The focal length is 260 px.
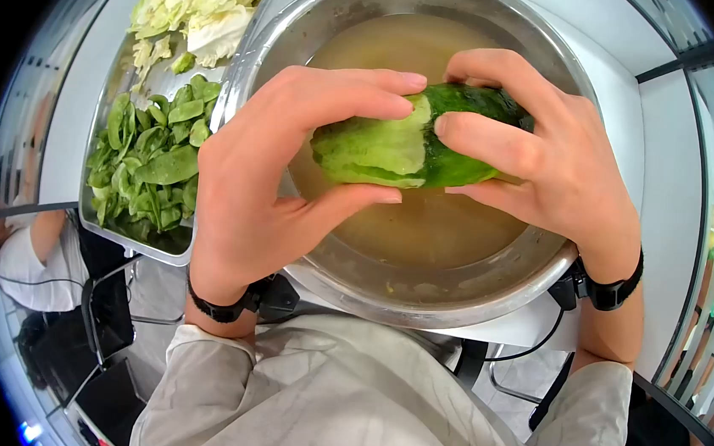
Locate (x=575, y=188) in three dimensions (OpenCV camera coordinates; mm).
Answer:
(111, -21, 98)

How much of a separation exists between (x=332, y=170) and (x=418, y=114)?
1.96 inches

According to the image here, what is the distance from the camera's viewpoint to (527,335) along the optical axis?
9.85 inches

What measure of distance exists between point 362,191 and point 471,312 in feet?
0.380

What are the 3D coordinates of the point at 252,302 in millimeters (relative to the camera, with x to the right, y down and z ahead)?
(-98, 72, 221)

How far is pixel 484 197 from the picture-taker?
16.7 cm

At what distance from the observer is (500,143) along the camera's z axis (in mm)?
84

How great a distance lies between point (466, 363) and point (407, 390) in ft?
0.533

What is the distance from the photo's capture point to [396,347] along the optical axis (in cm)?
28.2

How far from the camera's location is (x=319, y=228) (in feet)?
0.478

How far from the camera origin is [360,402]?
0.644 ft

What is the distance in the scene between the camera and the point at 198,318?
26.1 centimetres

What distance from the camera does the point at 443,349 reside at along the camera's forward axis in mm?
402

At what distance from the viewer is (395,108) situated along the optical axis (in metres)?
0.093

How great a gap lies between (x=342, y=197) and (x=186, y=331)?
0.273 metres

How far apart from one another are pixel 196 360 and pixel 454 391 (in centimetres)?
27.5

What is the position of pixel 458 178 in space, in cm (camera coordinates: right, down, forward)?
(5.6, -2.5, 13.6)
